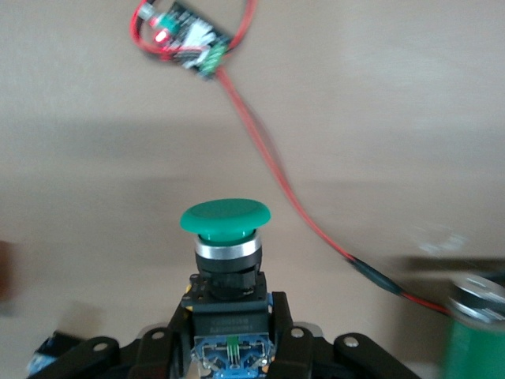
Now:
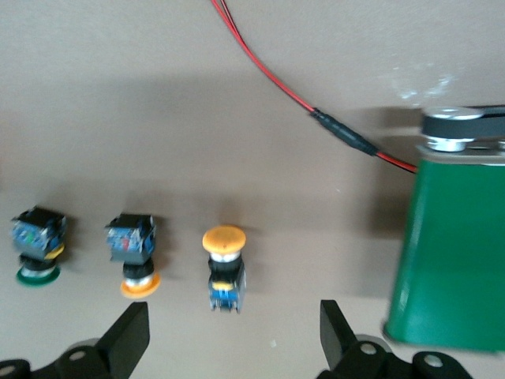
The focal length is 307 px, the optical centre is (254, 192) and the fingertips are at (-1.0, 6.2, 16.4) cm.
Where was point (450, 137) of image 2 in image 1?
[484, 310]
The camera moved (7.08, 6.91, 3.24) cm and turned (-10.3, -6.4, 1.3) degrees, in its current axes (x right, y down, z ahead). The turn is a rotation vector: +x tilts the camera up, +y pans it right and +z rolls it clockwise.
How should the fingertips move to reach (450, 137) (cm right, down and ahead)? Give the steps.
Same point in image 1: (484, 310)
Lens distortion: small
Without the rotation = (484, 310) rotated by (10.3, 6.4, -1.3) degrees = (530, 252)
Parallax in y = 252 - 137 = 115 px
Pixels from centre = 252 - 192 = 60 px
Depth = (focal length * move down - pixels from centre * move ahead) / parallax = (307 * 6.91 - 60 * 3.24) / 115 = (2121.37 - 194.4) / 115 = 1926.97 / 115 = 16.8 cm
Right of the camera: about 10.9 cm
Down from the camera: about -3.1 cm
Offset = (right, down, depth) - fingertips = (10.9, -3.1, 16.8) - (-1.0, 6.2, 16.4) = (11.9, -9.3, 0.4) cm
Would closing now pinch that exact spot? no
